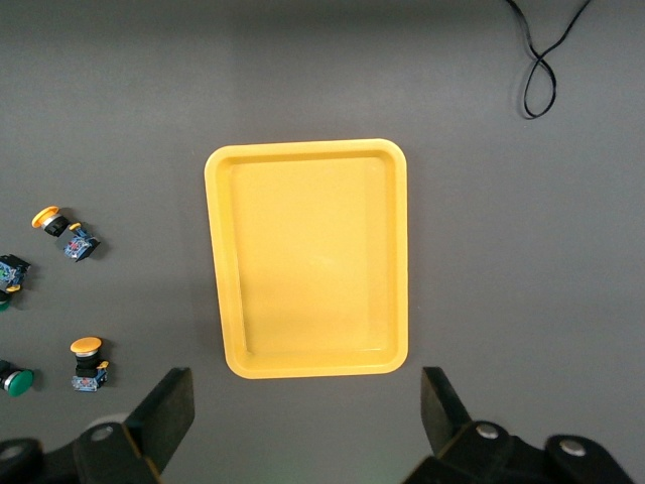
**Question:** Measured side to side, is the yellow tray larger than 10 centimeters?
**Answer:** Yes.

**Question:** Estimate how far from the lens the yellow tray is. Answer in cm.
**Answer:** It's 54.9 centimeters away.

